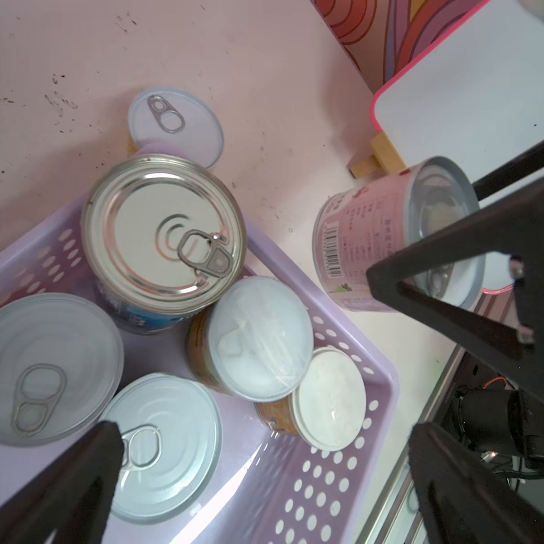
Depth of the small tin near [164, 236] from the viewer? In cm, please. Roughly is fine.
16 cm.
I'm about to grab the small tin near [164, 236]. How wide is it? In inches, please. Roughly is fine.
3 in.
